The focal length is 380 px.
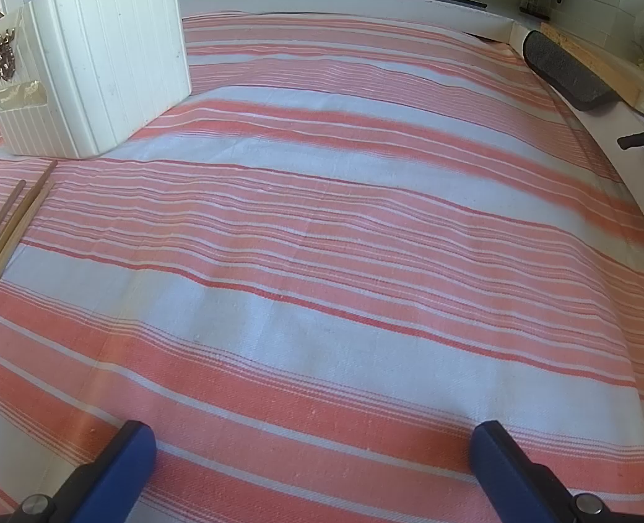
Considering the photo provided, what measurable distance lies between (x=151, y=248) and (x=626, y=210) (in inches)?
11.58

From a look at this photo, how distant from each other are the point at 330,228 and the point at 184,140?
0.13 m

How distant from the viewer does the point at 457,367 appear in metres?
0.12

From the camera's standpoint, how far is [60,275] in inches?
5.84

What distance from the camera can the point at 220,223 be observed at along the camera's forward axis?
168mm

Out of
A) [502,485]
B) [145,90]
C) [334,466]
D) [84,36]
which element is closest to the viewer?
[502,485]

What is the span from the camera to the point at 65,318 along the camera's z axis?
0.13m

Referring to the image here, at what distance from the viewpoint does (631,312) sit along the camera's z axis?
13.9 cm

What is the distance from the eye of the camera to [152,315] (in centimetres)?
13.2

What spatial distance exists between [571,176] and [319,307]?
0.21 m

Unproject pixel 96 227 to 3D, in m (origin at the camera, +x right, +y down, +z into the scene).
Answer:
(-0.115, -0.021, 0.170)

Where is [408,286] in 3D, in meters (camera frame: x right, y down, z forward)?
(0.033, 0.009, 0.144)

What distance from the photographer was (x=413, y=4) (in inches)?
20.16

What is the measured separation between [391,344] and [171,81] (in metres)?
0.26

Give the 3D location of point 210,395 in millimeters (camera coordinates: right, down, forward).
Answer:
(-35, 42, 112)

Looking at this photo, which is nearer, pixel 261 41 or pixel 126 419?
pixel 126 419

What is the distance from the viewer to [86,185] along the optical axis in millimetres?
198

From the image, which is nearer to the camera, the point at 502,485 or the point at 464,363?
the point at 502,485

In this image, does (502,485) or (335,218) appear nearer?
(502,485)

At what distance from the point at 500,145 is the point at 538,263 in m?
0.11

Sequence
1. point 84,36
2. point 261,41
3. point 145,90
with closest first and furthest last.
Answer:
point 84,36 → point 145,90 → point 261,41

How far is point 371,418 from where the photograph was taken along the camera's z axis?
0.11 metres

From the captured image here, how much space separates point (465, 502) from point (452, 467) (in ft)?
0.04
